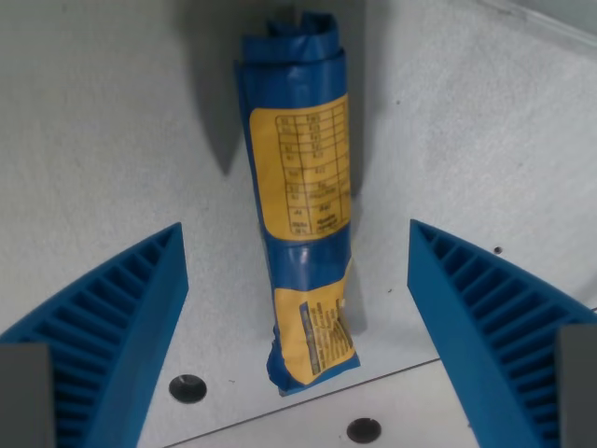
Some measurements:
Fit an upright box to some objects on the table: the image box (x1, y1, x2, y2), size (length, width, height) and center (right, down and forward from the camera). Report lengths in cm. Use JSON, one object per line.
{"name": "blue rolled snack wrapper", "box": [235, 13, 360, 394], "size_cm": [14.5, 3.7, 3.4], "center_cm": [0.1, -0.2, 21.9]}

